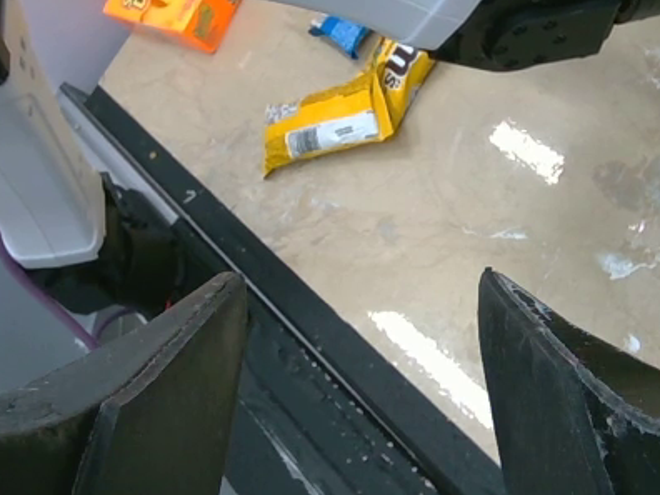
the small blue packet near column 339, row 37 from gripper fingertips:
0.407 meters.
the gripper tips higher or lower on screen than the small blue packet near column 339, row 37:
Lower.
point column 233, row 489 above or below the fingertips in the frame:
Below.
